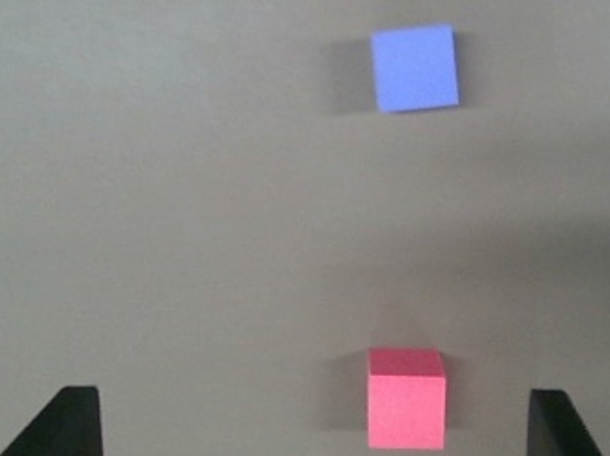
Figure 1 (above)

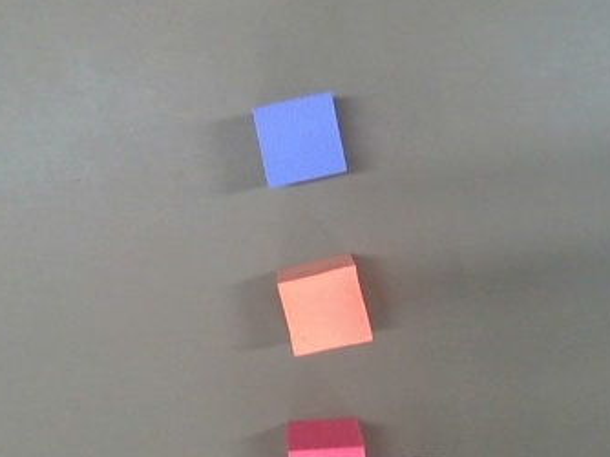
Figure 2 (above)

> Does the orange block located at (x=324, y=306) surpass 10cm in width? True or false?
false
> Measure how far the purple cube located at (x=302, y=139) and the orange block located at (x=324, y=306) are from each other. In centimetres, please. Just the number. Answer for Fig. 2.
12.8
